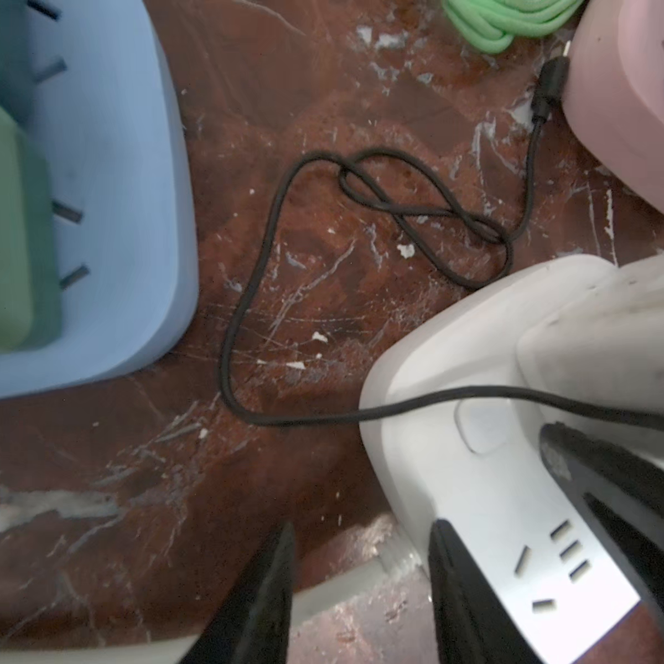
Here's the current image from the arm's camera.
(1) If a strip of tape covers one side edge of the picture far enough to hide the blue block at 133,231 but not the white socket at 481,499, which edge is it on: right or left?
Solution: Left
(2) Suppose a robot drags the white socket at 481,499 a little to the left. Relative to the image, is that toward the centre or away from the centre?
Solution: Toward the centre
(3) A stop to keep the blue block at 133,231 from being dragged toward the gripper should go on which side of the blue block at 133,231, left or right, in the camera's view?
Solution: Right
